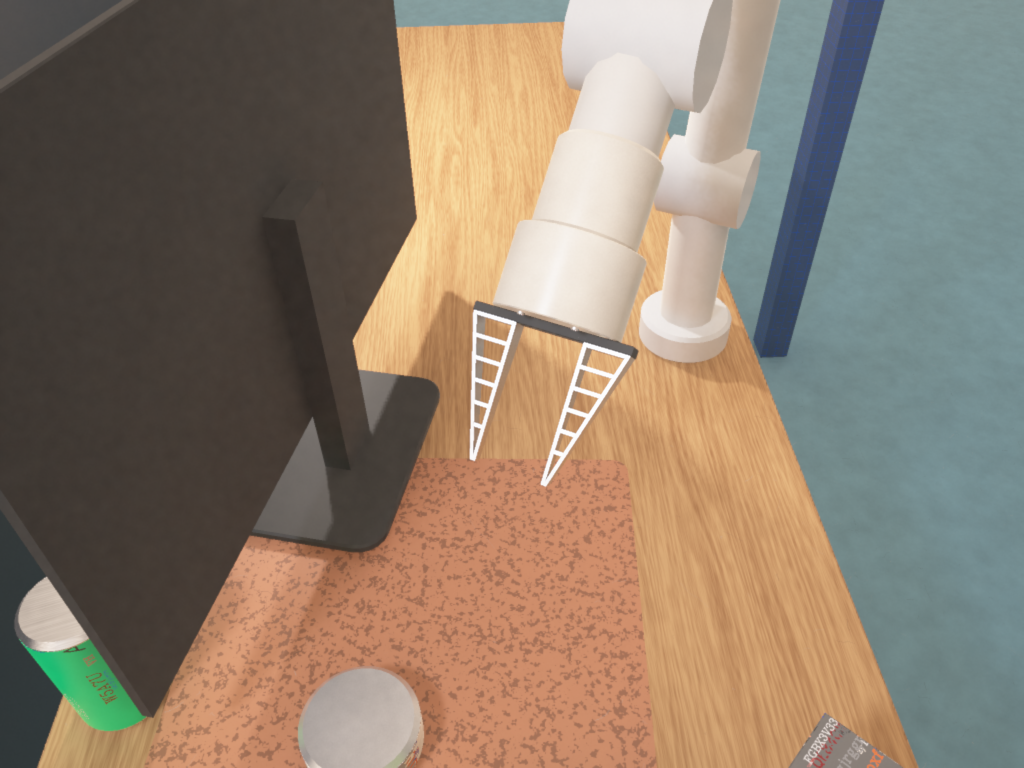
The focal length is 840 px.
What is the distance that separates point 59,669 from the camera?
1.805ft

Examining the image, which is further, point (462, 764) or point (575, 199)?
point (462, 764)

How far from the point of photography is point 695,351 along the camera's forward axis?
885mm

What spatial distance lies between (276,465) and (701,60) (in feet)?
1.450

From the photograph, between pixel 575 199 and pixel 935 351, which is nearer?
pixel 575 199

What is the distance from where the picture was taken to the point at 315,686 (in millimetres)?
639

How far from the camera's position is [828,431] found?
205.5 centimetres

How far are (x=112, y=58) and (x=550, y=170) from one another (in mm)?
238

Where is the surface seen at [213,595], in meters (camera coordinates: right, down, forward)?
(-0.215, 0.152, 0.606)

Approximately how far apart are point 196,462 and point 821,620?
1.612 feet

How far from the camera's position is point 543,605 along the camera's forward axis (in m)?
0.687

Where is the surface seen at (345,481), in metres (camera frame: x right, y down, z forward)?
(-0.153, 0.090, 0.774)

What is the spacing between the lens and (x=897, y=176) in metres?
2.941

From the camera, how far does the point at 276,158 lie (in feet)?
2.023

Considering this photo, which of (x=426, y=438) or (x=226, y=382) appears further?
(x=426, y=438)

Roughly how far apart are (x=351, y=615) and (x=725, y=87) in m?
0.550

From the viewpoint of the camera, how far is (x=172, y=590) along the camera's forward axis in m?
0.550

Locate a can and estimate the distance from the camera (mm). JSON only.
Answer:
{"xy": [362, 722], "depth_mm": 582}
